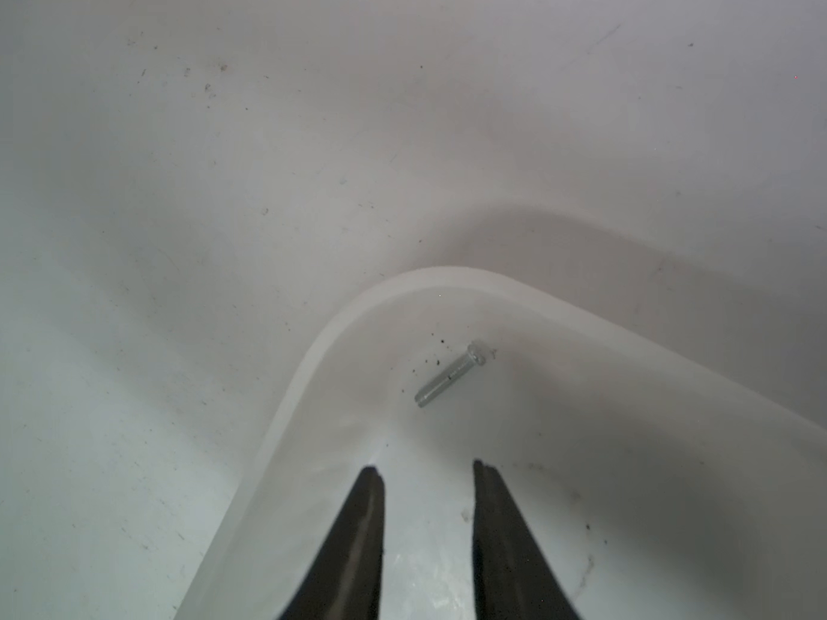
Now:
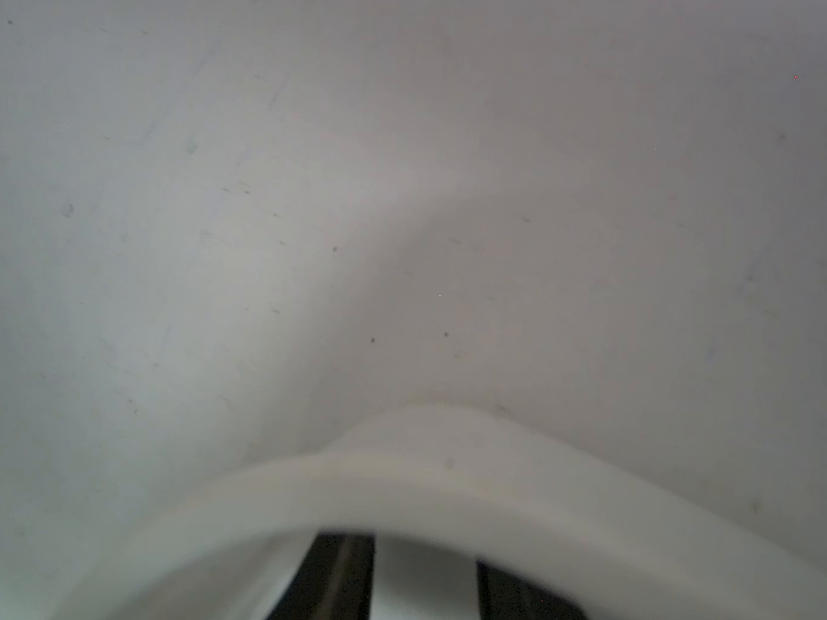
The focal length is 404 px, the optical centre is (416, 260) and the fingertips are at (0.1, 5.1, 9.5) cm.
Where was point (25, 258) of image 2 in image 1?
[235, 237]
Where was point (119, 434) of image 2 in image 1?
[276, 343]
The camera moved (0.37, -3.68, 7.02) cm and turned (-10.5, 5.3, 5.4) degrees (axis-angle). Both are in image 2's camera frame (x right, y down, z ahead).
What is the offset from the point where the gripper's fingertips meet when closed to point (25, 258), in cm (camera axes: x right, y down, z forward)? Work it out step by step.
Same point in image 1: (235, 237)
Lens distortion: small
Corrected for the turn = (235, 237) rotated by (10.5, -5.3, -5.4) degrees = (178, 179)
Disparity in x = 178 − 25 = 153 px
Pixels from centre = 178 − 416 = -238 px
Depth = (focal length × move right − pixels from centre × move ahead) / disparity = (404 × 0.37 − (-238) × 7.02) / 153 = (149.48 − (-1670.76)) / 153 = 1820.24 / 153 = 11.9 cm
Right of the camera = (x − centre x) × depth / focal length = (25 − 416) × 11.9 / 404 = -11.5 cm
Down from the camera = (y − centre y) × depth / focal length = (258 − 260) × 11.9 / 404 = -0.1 cm
Offset = (right, down, depth) − fingertips = (-11.5, -0.1, 11.9) − (0.1, 5.1, 9.5) = (-11.6, -5.2, 2.4) cm
Between the fingers? no
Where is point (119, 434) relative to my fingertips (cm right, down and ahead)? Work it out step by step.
Same point in image 1: (276, 343)
Lens distortion: small
Corrected for the turn = (276, 343) rotated by (10.5, -5.3, -5.4) degrees = (242, 284)
Disparity in y = 284 − 434 = -150 px
Pixels from centre = 284 − 260 = 24 px
Depth = (focal length × move down − pixels from centre × move ahead) / disparity = (404 × (-3.68) − 24 × 7.02) / (-150) = (-1486.72 − 168.48) / (-150) = -1655.2 / (-150) = 11.0 cm
Right of the camera ≈ -8.1 cm
Down from the camera ≈ 4.5 cm
Offset = (right, down, depth) − fingertips = (-8.1, 4.5, 11.0) − (0.1, 5.1, 9.5) = (-8.2, -0.6, 1.5) cm
Between the fingers? no
